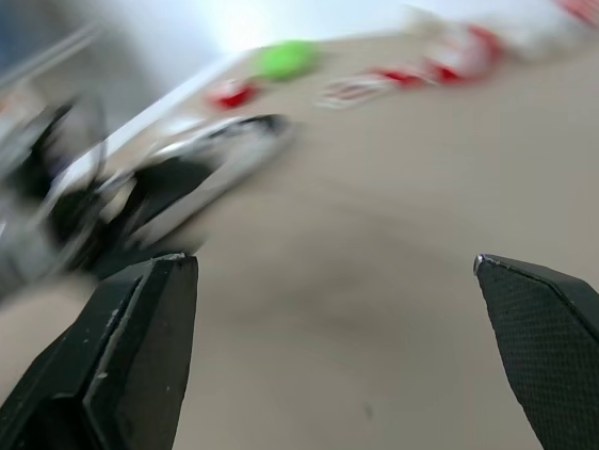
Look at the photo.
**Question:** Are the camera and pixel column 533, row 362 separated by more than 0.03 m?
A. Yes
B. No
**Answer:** A.

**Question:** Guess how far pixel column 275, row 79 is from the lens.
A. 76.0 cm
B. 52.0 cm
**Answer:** A.

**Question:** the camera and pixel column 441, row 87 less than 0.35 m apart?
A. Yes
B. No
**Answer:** B.

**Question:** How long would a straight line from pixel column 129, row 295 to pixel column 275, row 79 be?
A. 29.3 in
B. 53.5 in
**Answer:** A.

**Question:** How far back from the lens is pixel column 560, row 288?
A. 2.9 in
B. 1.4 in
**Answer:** A.

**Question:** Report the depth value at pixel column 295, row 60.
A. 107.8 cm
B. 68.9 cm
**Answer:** B.

